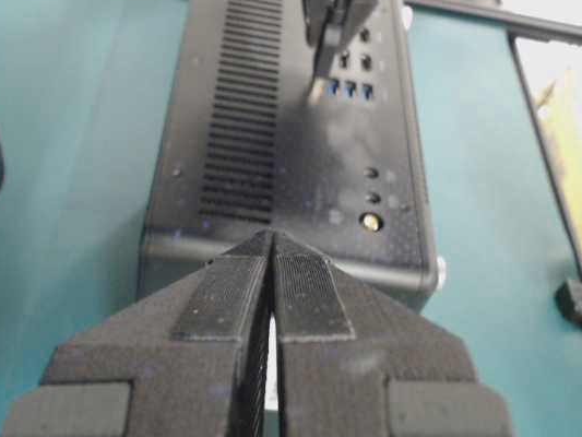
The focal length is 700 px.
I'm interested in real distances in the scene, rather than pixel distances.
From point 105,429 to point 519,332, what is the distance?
19.02 inches

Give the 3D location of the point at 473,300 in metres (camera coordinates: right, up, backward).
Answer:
(0.137, -0.062, -0.522)

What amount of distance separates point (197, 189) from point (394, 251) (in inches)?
3.30

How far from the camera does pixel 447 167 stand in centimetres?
60.5

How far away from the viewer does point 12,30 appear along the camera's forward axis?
1.934 feet

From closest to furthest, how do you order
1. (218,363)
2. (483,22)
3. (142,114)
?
(218,363) → (142,114) → (483,22)

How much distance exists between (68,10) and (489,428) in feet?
2.056

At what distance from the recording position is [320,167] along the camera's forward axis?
303 millimetres

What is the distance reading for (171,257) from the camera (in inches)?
10.43

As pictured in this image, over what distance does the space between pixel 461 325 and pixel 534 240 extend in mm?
119

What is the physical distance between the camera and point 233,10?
1.174 ft

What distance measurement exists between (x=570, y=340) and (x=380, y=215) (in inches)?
11.81

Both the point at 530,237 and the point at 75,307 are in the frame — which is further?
the point at 530,237

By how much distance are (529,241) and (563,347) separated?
97 millimetres

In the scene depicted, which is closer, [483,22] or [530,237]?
[530,237]

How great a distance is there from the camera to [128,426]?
74 millimetres

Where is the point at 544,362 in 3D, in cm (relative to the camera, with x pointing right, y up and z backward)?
(18.4, -10.4, -50.2)

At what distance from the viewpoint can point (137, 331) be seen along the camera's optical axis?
91 millimetres

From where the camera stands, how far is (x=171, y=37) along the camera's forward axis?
0.628 metres

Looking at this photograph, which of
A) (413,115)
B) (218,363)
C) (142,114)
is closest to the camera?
(218,363)

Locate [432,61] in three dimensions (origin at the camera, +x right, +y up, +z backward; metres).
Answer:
(0.142, 0.157, -0.695)

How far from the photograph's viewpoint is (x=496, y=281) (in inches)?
21.21

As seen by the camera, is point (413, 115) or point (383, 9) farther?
point (383, 9)
